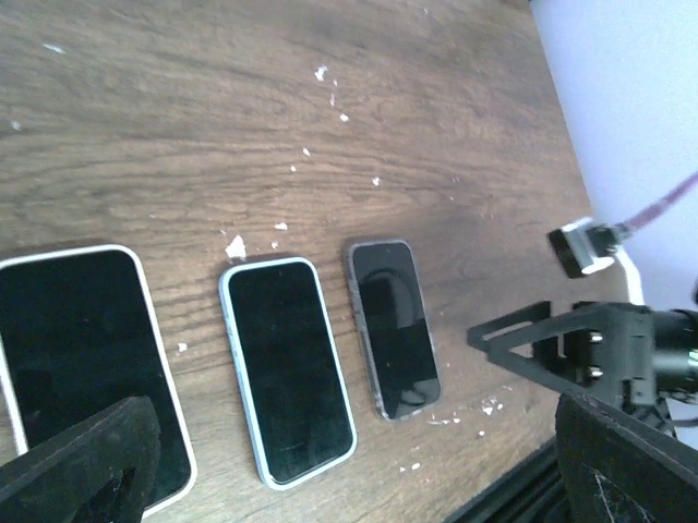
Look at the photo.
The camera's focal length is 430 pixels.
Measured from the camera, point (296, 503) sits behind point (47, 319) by 70 mm.
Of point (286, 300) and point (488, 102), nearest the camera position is point (286, 300).
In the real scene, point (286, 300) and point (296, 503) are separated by 141 mm, point to point.
